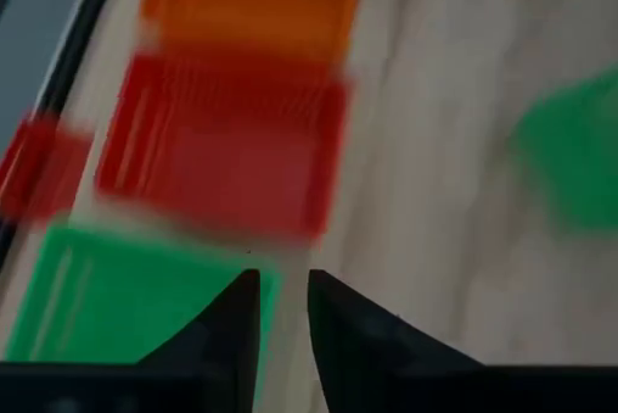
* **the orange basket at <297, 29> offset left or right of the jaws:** Right: 25 mm
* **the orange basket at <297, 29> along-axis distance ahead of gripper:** 262 mm
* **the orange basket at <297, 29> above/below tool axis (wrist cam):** Up: 95 mm
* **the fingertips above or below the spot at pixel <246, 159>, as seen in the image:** Below
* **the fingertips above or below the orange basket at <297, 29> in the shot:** Below
